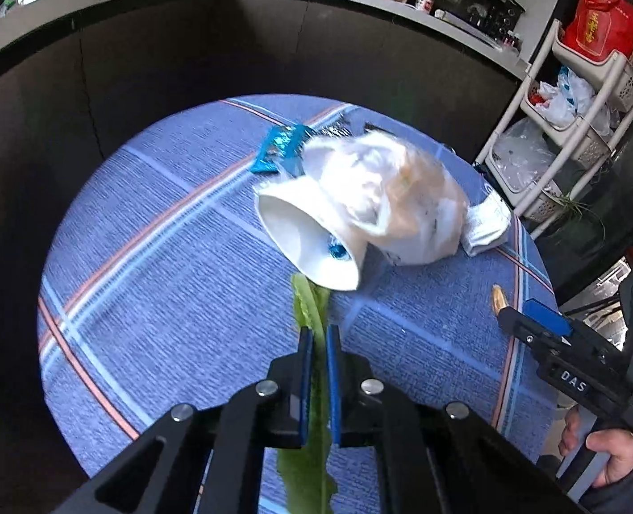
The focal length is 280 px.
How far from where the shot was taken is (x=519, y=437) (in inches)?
5.75

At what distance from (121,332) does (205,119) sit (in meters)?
0.267

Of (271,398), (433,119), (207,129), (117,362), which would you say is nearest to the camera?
(271,398)

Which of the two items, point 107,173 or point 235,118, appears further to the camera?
point 235,118

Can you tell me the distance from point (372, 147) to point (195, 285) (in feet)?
0.468

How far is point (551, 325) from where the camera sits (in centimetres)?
18.8

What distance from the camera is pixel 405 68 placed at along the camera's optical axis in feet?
2.707

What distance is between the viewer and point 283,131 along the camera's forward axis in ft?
0.950

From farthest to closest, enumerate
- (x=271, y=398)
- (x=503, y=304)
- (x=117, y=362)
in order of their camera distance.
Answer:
(x=503, y=304) > (x=117, y=362) > (x=271, y=398)

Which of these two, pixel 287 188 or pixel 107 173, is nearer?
pixel 287 188

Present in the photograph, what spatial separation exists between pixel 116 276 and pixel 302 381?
16.2cm

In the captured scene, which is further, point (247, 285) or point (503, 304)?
point (503, 304)

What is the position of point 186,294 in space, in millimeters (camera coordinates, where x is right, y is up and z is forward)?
(-87, -25, 169)

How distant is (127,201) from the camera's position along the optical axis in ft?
0.656

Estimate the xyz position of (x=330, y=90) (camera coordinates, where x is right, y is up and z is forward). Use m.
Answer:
(0.050, 0.647, 0.924)

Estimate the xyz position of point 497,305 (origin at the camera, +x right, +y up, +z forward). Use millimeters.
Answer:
(170, -44, 214)

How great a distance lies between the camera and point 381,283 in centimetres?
20.9

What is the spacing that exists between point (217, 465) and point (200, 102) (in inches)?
42.74

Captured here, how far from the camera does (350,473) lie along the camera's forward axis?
123 millimetres

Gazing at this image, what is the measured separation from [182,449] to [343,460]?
0.382 feet

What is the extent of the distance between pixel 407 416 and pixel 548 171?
912mm

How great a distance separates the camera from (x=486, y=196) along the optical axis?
33.4 cm

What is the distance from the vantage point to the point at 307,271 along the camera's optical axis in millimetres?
191
